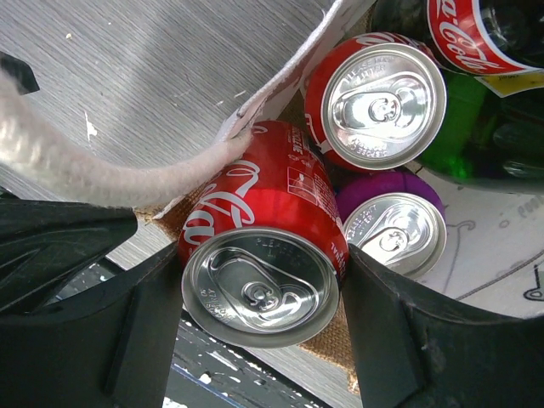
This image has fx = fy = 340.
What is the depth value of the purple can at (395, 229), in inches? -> Close to 6.6 inches.
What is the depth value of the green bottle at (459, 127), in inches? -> Close to 6.3 inches.
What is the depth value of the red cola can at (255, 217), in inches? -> Close to 4.2 inches.
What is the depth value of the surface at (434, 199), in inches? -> Close to 6.7 inches.
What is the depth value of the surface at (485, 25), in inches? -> Close to 4.2 inches.
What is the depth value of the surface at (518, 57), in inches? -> Close to 4.3 inches.
